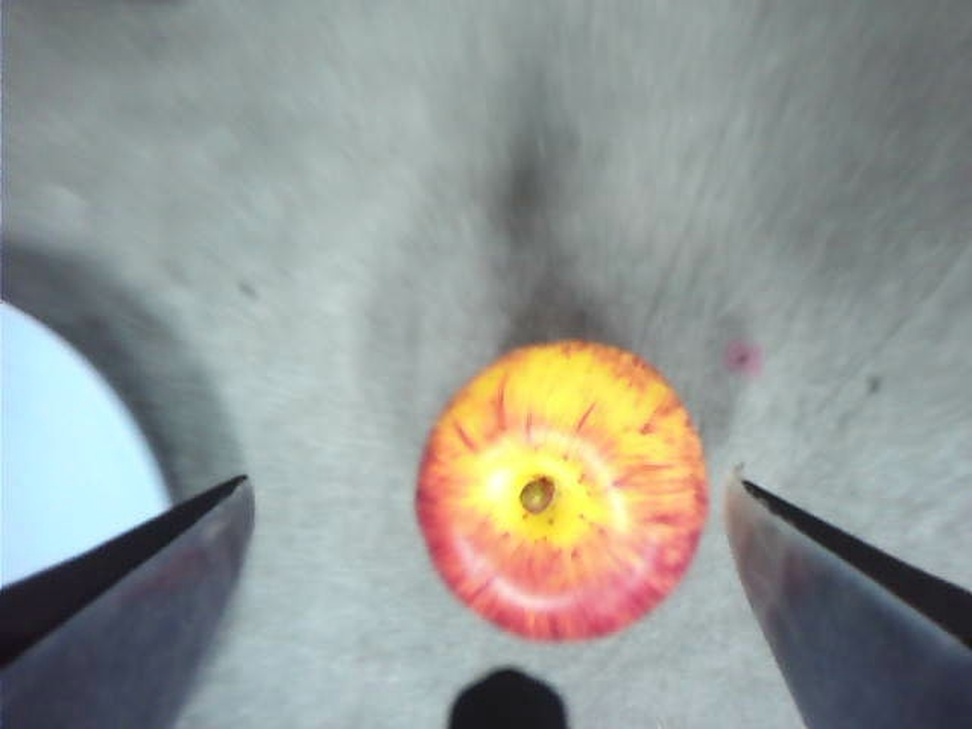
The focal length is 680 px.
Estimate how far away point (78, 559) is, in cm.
9.4
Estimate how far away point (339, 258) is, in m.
0.23
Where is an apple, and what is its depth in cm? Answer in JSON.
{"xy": [562, 497], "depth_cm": 16.0}
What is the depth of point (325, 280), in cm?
22.7
